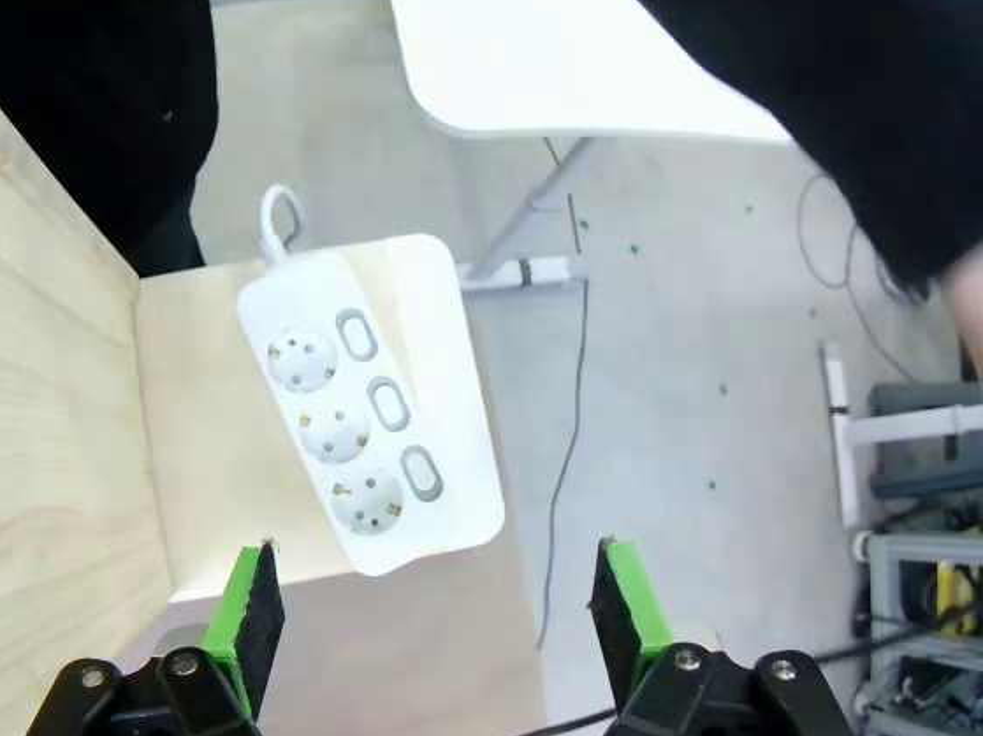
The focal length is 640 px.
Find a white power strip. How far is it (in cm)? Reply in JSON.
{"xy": [327, 366], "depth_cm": 33.7}
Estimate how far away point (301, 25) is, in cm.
144.9
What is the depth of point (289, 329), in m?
0.336
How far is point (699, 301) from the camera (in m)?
1.506
